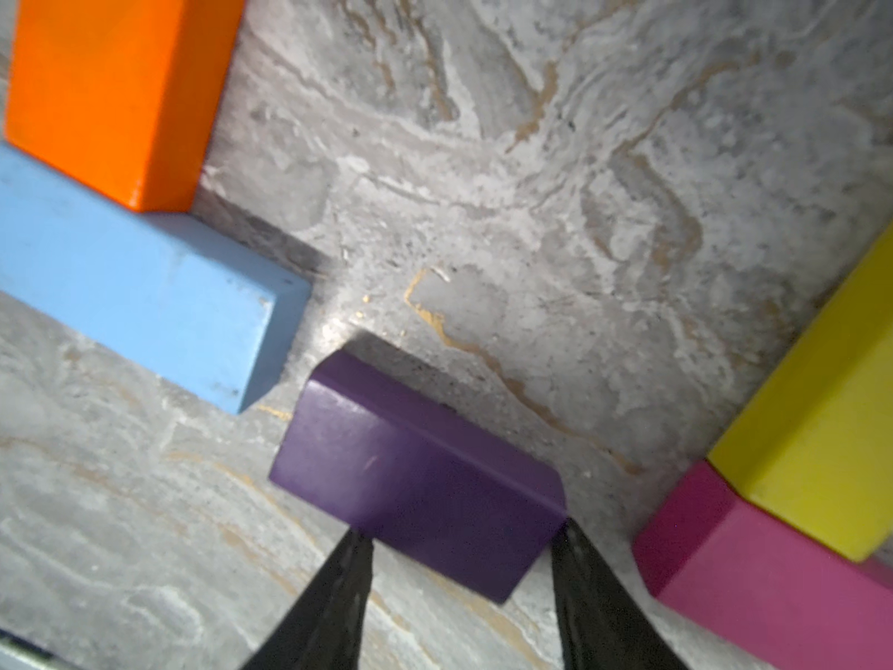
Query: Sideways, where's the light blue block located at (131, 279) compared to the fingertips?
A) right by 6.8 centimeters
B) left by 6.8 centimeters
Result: B) left by 6.8 centimeters
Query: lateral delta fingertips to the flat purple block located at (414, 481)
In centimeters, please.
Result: left by 1.2 centimeters
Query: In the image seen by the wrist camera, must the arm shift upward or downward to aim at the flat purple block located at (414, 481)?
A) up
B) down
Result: A) up
